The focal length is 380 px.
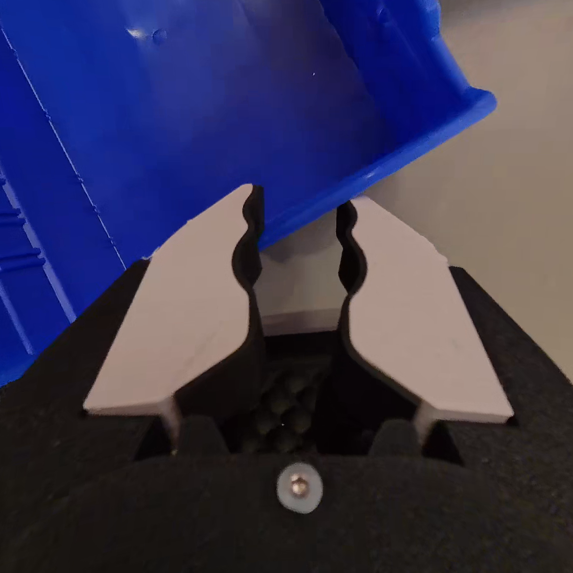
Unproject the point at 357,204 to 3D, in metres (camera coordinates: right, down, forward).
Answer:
(0.022, -0.026, 0.111)

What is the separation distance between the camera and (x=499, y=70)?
0.180m

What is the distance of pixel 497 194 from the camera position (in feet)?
0.638

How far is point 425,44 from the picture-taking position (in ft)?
0.384

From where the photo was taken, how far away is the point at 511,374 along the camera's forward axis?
70mm

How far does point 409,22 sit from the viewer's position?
117 mm

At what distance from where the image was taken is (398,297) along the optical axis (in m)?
0.084

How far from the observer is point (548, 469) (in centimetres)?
5.9

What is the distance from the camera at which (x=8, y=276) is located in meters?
0.191

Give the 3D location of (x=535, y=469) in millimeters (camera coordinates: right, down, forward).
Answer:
(36, 25, 59)

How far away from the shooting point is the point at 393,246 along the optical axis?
3.81 inches

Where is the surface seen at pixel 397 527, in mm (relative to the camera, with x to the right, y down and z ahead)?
(14, 28, 51)
